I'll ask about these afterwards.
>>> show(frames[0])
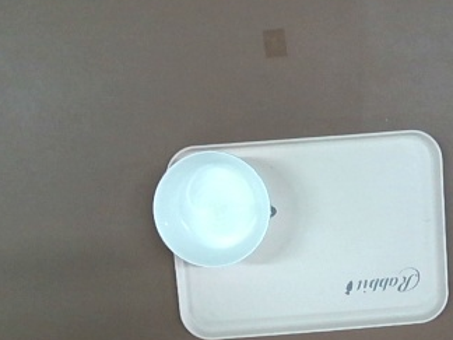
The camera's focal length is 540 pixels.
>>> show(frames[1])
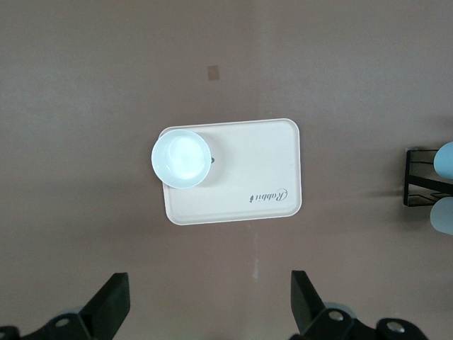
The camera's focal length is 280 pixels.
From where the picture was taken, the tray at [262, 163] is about 60.9 cm away.
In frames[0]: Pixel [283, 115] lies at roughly 60.3 cm from the camera.
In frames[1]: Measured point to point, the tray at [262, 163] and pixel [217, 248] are 22.1 cm apart.
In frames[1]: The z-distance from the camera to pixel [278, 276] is 65.5 cm.
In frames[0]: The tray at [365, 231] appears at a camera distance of 59.6 cm.
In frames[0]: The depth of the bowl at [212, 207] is 59.7 cm.
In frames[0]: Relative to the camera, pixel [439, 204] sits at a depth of 58.5 cm.
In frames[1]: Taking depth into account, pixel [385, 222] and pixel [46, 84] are 81.2 cm apart.
